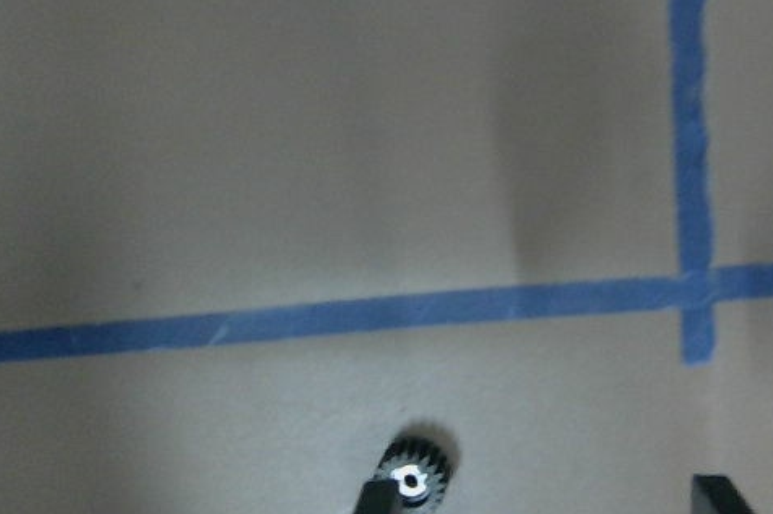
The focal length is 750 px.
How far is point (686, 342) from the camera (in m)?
0.219
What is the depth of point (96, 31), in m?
0.218
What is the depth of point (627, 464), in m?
0.228
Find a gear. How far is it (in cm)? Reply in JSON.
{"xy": [414, 462], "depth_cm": 23.2}
